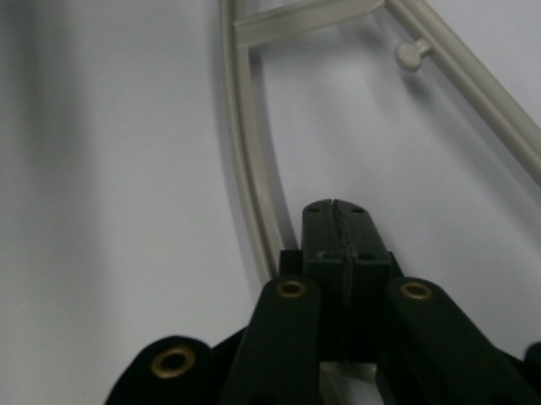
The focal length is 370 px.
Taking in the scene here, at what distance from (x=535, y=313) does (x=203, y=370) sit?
3.95 inches

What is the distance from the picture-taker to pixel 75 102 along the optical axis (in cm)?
14.9

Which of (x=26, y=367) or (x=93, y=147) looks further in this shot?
(x=93, y=147)

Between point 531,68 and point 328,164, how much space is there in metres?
0.086

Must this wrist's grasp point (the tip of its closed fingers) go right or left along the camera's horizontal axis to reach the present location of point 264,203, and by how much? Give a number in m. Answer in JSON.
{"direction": "left", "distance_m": 0.018}

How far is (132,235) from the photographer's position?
0.132 metres

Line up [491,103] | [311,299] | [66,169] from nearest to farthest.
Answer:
[311,299]
[491,103]
[66,169]

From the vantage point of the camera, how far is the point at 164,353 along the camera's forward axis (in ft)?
0.200

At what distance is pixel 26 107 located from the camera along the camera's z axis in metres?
0.150

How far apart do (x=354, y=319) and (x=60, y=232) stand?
0.354 feet

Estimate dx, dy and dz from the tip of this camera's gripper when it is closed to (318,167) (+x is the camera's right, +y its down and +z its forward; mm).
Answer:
(1, -21, 21)

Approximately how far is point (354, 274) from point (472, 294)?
0.182ft

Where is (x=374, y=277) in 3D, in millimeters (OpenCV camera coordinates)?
(23, 16, 78)

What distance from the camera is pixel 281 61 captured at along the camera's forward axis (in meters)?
0.151

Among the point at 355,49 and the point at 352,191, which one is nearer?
the point at 352,191

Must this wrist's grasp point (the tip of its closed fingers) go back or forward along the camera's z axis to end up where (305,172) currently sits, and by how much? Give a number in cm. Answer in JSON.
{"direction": "forward", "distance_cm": 1.9}

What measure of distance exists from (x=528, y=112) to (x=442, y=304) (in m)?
0.095

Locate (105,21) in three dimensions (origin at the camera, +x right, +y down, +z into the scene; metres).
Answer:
(-0.070, -0.078, 0.160)

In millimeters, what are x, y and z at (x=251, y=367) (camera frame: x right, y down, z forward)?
(-3, 24, 54)

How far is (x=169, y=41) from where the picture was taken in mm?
155

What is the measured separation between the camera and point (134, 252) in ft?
0.426

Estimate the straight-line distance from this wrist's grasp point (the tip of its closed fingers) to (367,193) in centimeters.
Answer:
2.6

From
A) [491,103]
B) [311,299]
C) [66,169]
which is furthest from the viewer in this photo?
[66,169]

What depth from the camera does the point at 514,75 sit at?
0.433ft

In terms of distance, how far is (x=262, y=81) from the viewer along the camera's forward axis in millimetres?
147

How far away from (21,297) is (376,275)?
0.118m

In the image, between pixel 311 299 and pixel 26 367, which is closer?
pixel 311 299
